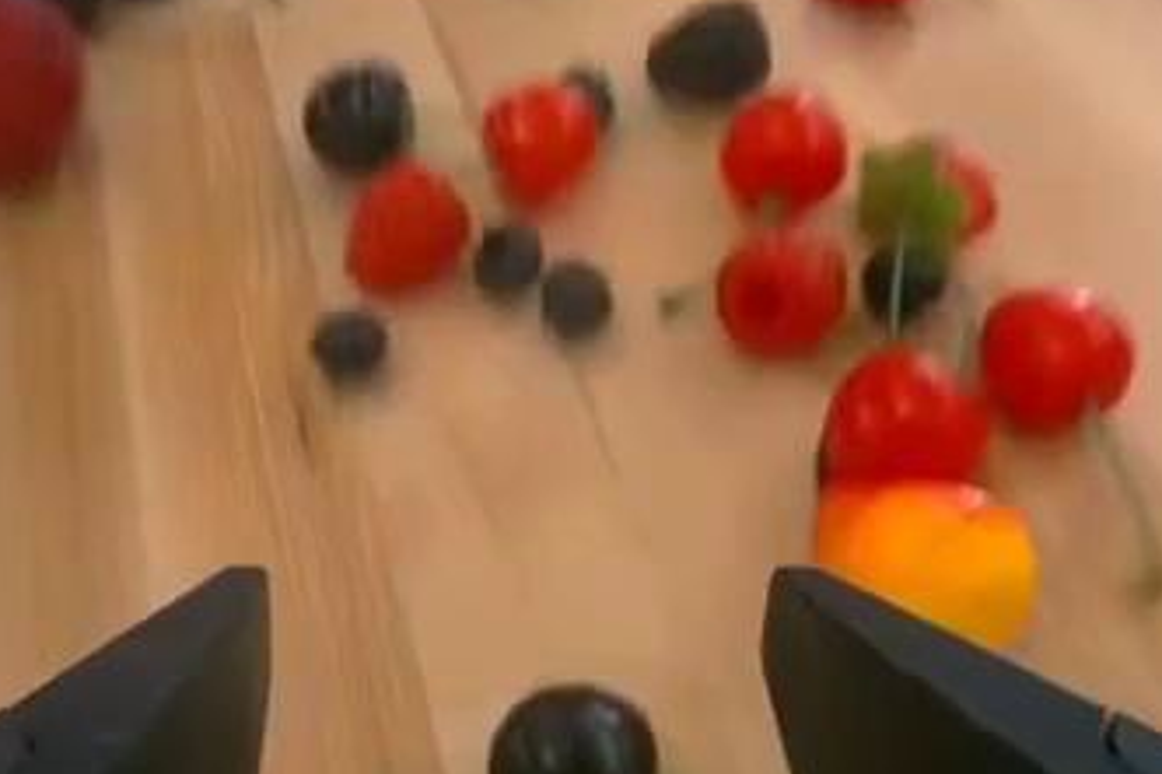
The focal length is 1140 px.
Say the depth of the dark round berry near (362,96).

Approximately 24.5 centimetres.

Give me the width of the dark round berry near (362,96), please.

Approximately 2.3 centimetres.

